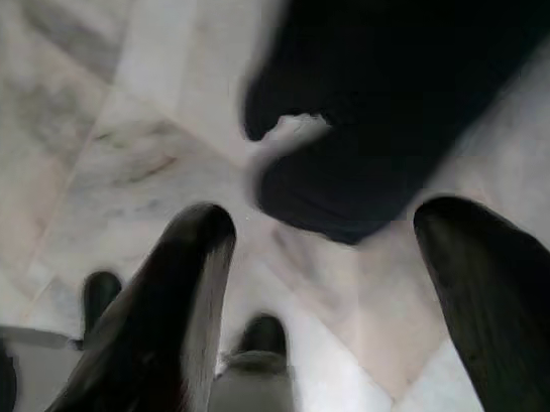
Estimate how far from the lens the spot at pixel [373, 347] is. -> about 62.3 centimetres
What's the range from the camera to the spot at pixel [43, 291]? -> about 65.0 centimetres
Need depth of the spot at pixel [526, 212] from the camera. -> about 63.2 centimetres
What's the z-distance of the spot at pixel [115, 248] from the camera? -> about 65.0 centimetres
